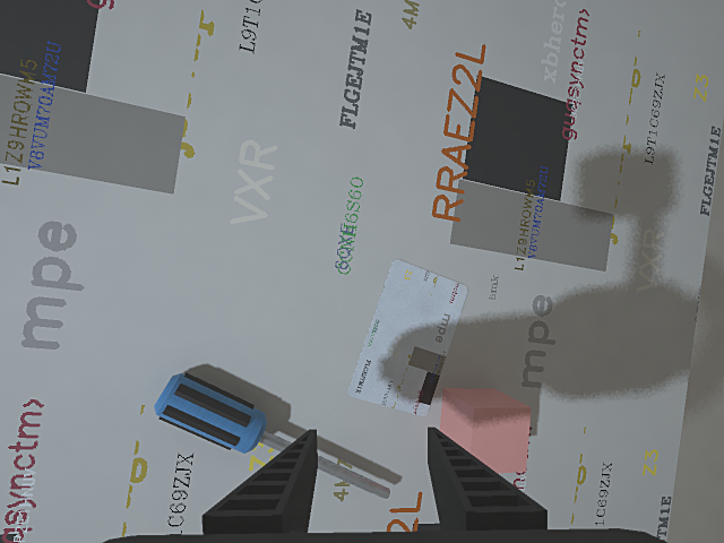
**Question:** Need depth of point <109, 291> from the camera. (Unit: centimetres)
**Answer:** 21.1 cm

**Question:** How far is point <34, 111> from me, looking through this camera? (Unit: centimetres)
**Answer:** 20.0 cm

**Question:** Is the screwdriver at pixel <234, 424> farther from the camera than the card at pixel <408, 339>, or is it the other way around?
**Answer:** the card

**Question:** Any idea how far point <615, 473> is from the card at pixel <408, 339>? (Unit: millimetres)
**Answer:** 193 mm

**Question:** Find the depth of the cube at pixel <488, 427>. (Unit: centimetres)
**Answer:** 23.1 cm

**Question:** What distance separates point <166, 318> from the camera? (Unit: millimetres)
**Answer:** 219 mm

